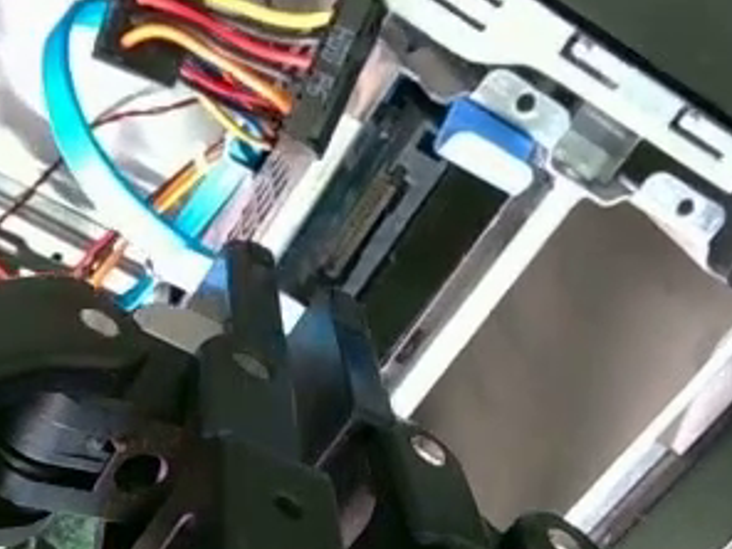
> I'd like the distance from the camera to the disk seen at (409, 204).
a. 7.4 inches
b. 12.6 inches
a
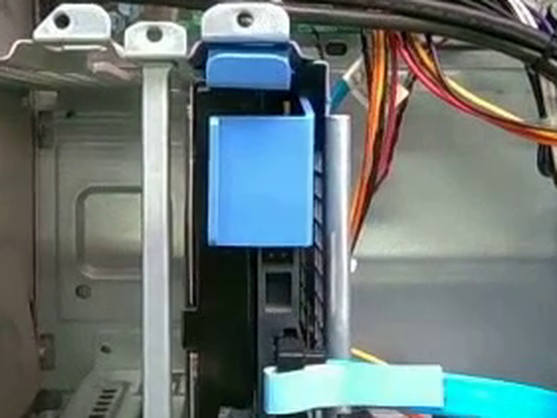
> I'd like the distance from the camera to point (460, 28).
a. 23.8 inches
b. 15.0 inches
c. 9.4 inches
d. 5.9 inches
c
